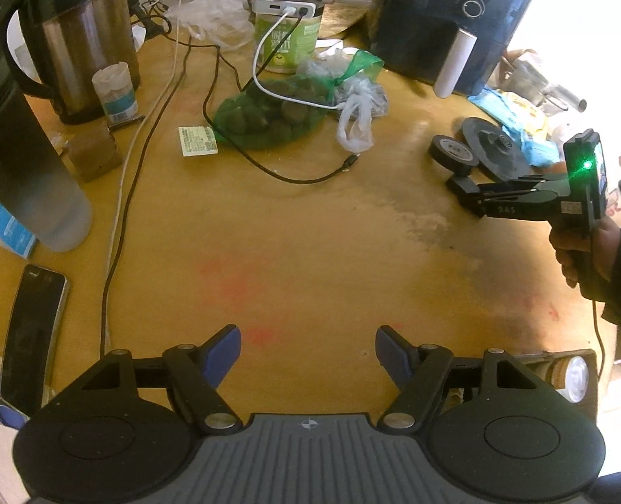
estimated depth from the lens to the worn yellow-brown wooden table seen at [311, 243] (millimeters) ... 297
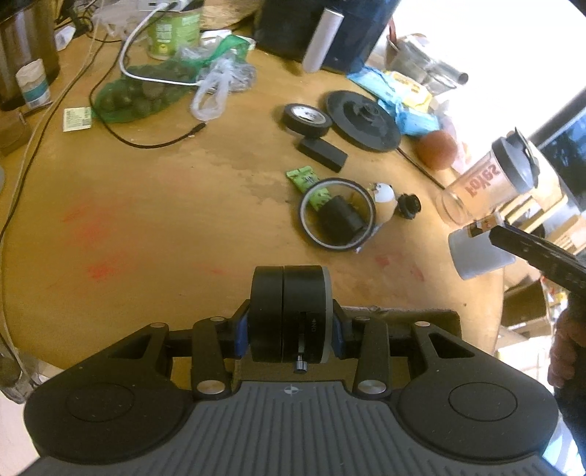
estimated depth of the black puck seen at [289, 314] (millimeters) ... 113
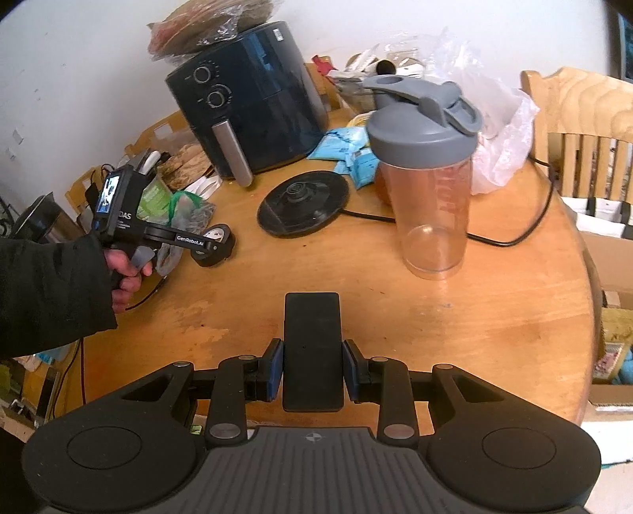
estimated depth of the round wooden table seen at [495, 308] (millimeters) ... 261
